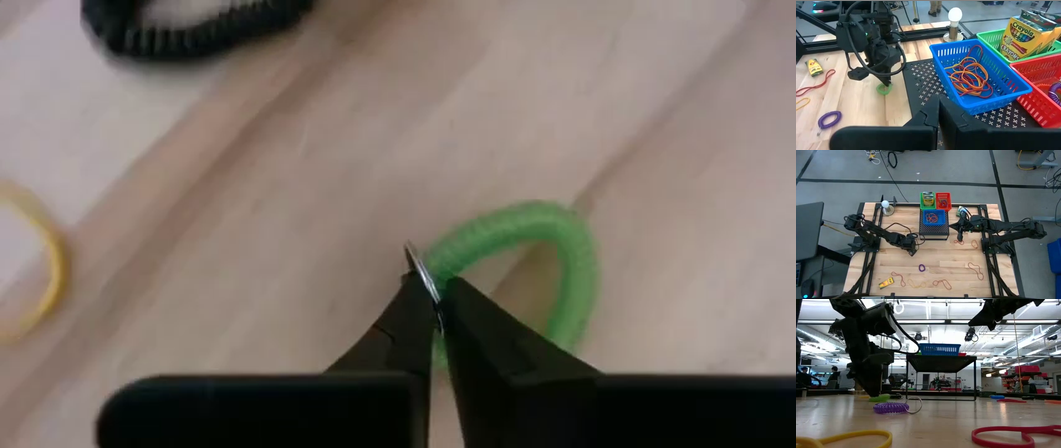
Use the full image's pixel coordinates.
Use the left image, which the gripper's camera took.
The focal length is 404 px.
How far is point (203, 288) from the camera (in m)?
0.103
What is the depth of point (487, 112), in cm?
11.1
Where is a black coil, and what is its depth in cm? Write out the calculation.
Location: (187, 25)
Edge pixels: (89, 31), (282, 31)
Span in the image = 282 - 89 = 193 px
Real span ≈ 4.5 cm
Depth = focal length × real span / span in the image = 404 × 4.5 / 193 = 9.4 cm
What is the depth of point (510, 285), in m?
0.113
